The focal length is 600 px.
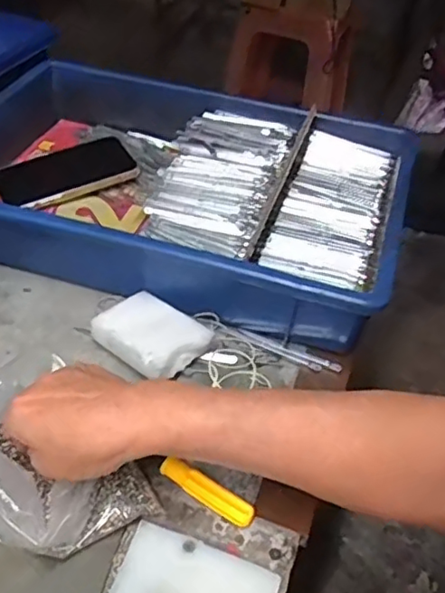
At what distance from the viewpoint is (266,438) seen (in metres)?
0.324

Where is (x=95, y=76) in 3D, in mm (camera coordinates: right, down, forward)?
(-146, -251, 690)

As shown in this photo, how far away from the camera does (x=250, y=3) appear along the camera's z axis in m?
1.579

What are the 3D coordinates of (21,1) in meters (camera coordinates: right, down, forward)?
(-0.388, -0.566, 1.164)

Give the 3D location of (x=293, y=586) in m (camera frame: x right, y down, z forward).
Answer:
(0.120, 0.491, 0.990)

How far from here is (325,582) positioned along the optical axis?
0.988 meters

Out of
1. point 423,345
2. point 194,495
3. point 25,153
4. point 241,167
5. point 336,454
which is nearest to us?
point 336,454

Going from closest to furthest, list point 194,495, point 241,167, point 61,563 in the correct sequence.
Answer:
point 61,563 < point 194,495 < point 241,167

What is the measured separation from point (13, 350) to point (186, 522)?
0.204m

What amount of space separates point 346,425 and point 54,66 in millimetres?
554

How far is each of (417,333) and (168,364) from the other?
3.706 ft

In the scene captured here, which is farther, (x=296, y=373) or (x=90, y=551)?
(x=296, y=373)

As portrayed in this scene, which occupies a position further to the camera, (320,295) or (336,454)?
(320,295)

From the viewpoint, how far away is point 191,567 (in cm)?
35.0

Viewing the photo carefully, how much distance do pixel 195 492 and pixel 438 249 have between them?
1364 mm

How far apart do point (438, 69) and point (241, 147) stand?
67.00 inches

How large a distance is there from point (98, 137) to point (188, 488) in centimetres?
45.1

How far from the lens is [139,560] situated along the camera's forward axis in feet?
1.147

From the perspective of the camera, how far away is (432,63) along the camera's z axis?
209.6cm

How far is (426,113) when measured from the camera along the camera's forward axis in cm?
209.9

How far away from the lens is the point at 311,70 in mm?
1665

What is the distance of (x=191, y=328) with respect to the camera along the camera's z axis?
46.9cm

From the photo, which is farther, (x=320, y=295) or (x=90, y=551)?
(x=320, y=295)
